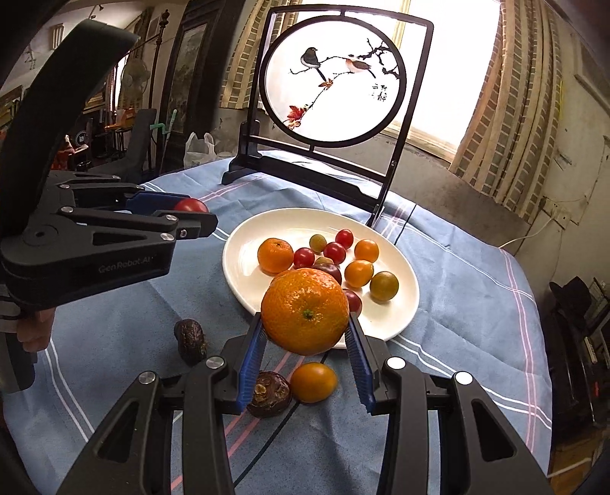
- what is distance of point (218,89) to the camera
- 1.209 meters from the camera.
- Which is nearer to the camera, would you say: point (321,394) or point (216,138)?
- Closer: point (321,394)
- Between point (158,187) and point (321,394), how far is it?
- Around 0.493 meters, point to point.
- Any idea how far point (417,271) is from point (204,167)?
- Close to 0.550 meters.
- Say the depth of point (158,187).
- Its depth is about 0.417 meters.
